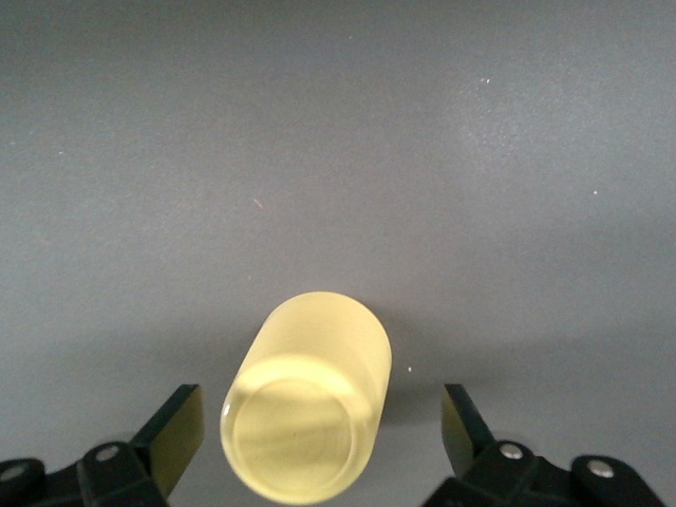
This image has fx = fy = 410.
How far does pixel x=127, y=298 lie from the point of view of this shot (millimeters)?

231 millimeters.

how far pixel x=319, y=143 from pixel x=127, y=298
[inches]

5.5 inches.

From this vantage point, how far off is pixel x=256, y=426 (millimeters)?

144 millimeters.

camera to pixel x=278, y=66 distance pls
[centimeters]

21.7 centimeters.

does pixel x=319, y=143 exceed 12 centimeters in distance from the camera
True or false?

True.

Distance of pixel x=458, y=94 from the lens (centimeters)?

21.4 centimeters.

